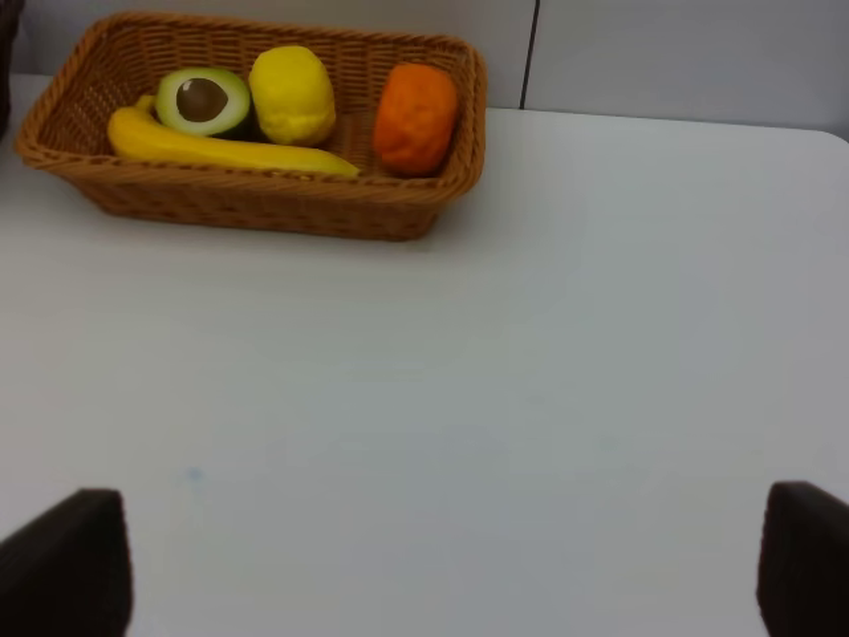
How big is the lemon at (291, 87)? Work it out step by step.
Actual size ~ 7.3 cm
Opposite edges: (281, 46), (305, 144)
Apparent size = sqrt((305 - 281)**2 + (144 - 46)**2) = 101 px
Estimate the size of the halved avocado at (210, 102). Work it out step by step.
Actual size ~ 6.7 cm
Opposite edges: (157, 98), (250, 105)
Apparent size = sqrt((250 - 157)**2 + (105 - 98)**2) = 93 px
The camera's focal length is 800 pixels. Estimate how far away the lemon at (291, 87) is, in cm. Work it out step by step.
Distance from the camera = focal length * actual size / apparent size = 800 * 7.3 / 101 = 57.8 cm
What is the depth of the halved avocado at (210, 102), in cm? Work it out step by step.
Distance from the camera = focal length * actual size / apparent size = 800 * 6.7 / 93 = 57.6 cm
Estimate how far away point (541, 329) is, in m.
0.51
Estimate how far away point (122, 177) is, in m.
0.49
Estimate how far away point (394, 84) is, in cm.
54.4
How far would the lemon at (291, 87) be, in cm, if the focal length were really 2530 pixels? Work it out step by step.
Distance from the camera = focal length * actual size / apparent size = 2530 * 7.3 / 101 = 182.9 cm
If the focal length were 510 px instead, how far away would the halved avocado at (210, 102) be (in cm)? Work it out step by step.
Distance from the camera = focal length * actual size / apparent size = 510 * 6.7 / 93 = 36.7 cm
